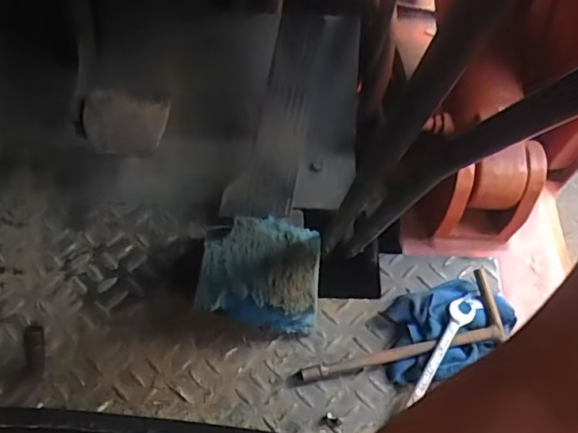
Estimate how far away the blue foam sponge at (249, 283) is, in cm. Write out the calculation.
Opposite edges: (198, 275), (319, 275)
Actual size ≈ 12.3 cm
Size in pixels = 319 - 198 = 121 px
Focal length ≈ 550 px
Distance = focal length × actual size / size in pixels = 550 × 12.3 / 121 = 55.9 cm
